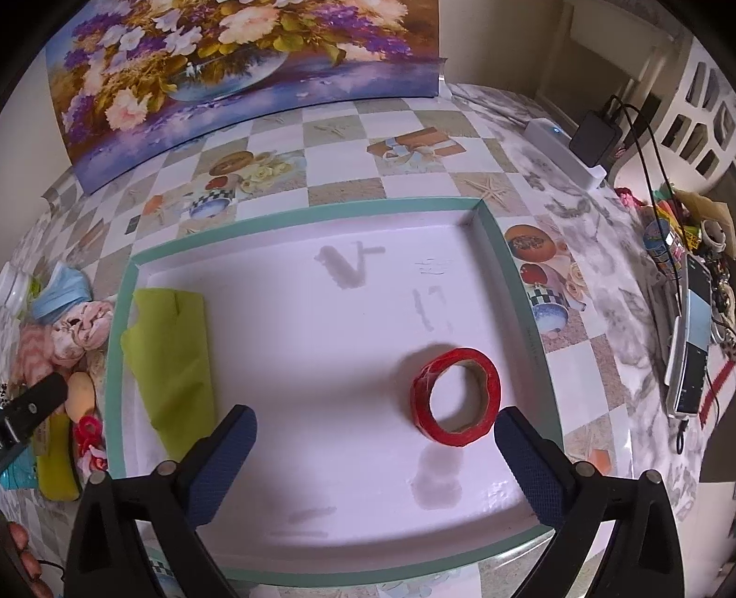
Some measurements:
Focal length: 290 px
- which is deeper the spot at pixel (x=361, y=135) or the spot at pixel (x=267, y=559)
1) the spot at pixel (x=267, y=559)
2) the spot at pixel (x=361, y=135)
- 2) the spot at pixel (x=361, y=135)
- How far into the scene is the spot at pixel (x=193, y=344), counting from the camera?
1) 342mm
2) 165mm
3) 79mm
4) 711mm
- 2) 165mm
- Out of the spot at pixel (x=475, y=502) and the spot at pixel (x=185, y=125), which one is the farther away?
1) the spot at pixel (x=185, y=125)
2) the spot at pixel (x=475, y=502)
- 1) the spot at pixel (x=185, y=125)
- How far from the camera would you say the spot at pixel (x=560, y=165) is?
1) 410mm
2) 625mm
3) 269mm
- 3) 269mm
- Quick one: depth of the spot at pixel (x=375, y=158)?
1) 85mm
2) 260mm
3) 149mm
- 2) 260mm
